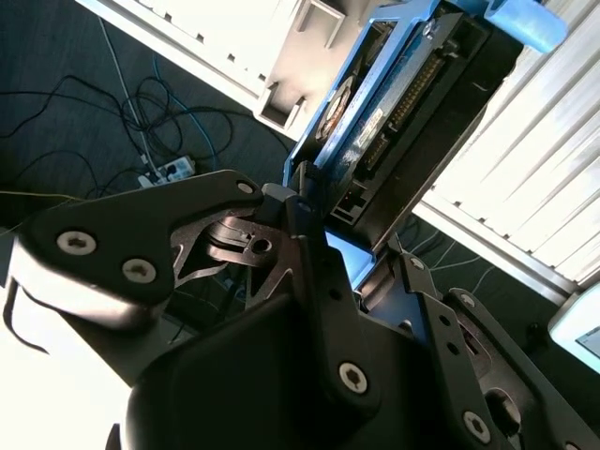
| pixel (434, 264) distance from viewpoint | 140.6 cm |
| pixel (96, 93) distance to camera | 122.1 cm |
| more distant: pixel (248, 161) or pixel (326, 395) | pixel (248, 161) |
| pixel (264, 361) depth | 6.9 cm |
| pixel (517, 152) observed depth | 41.7 cm |
